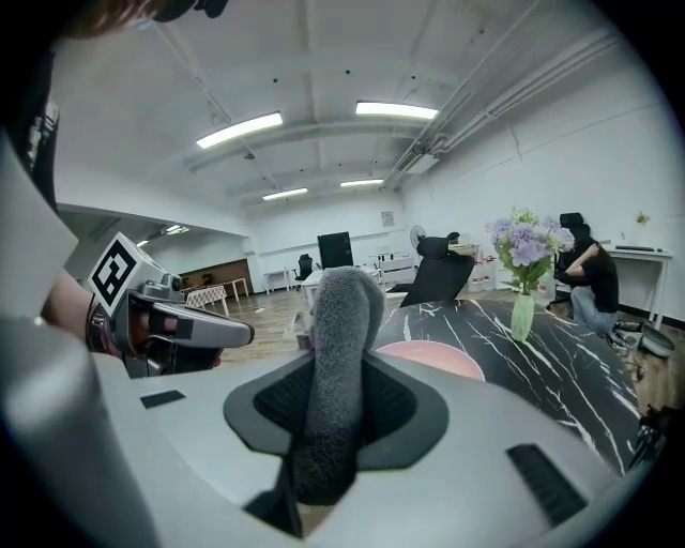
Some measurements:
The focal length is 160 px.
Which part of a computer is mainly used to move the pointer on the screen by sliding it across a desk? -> The mouse
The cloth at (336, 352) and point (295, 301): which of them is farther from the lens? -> point (295, 301)
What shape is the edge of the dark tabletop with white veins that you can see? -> The edge of the tabletop is curved and rounded.
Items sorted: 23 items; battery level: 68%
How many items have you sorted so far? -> 23 items
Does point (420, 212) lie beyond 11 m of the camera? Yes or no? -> no
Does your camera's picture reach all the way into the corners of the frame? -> No, the corners are black because of the round fisheye view.
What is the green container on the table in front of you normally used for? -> It is a vase, normally used for holding flowers.
